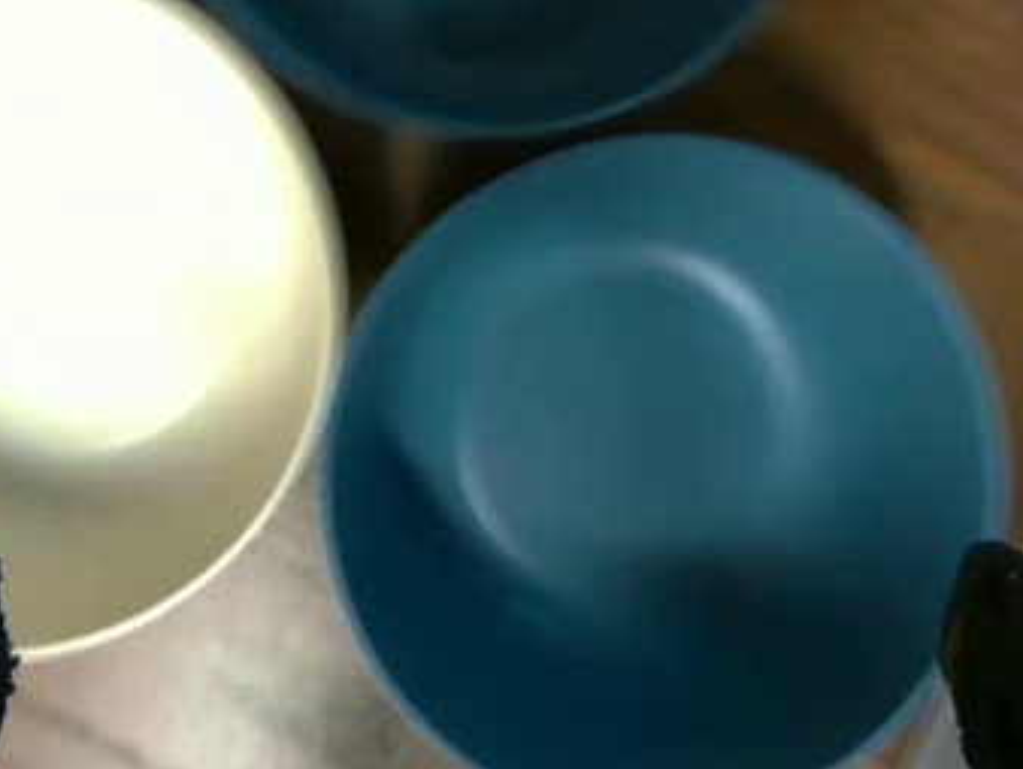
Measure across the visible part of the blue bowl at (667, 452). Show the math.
Real size ≈ 16.6 cm
Edges: (322, 466), (1003, 466)
Apparent size = 1003 − 322 = 681 px
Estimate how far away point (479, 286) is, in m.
0.292
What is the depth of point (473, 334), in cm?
29.7
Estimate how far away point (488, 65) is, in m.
0.300
